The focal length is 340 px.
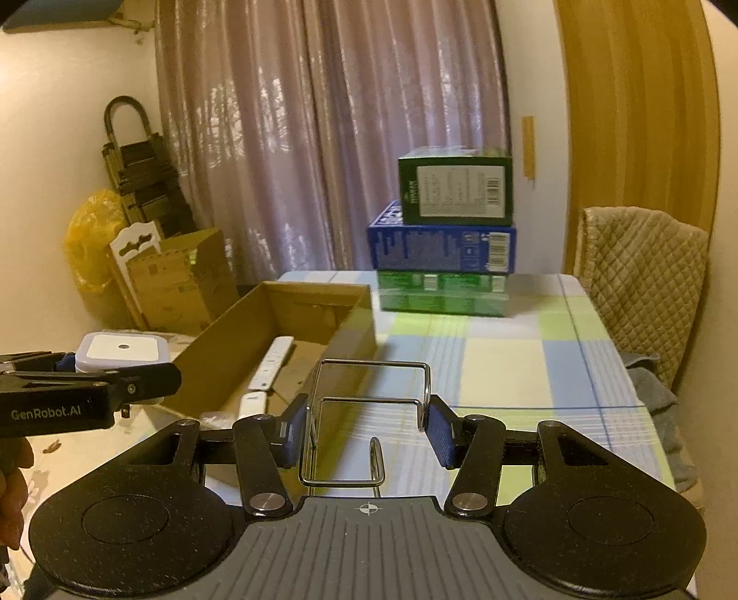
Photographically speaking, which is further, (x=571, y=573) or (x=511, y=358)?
(x=511, y=358)

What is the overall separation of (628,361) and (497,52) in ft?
4.335

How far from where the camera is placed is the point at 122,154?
1.403 m

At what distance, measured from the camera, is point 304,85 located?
1.364m

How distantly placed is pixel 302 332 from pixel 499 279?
39.0cm

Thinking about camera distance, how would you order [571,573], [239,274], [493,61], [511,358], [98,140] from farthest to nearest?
[239,274] > [98,140] > [493,61] > [511,358] > [571,573]

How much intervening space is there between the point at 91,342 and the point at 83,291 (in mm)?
1714

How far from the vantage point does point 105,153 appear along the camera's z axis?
128.9cm

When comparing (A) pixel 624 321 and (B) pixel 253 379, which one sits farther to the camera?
(A) pixel 624 321

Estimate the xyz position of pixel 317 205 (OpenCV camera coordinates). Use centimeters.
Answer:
(-25.3, -58.6, 170.6)

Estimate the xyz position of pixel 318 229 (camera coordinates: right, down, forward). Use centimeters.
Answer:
(-25.3, -47.7, 178.4)

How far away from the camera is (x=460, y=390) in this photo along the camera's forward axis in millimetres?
511

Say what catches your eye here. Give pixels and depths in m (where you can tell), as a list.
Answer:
- checked tablecloth [507,369]: 0.533 m
- folded ladder [138,175]: 1.517 m
- bent metal wire rack [369,397]

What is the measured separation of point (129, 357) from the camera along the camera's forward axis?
6.56 inches

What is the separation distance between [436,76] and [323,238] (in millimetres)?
1008

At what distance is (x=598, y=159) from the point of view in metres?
0.610

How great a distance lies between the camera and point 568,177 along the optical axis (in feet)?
2.185

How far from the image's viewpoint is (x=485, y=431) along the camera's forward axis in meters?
0.086
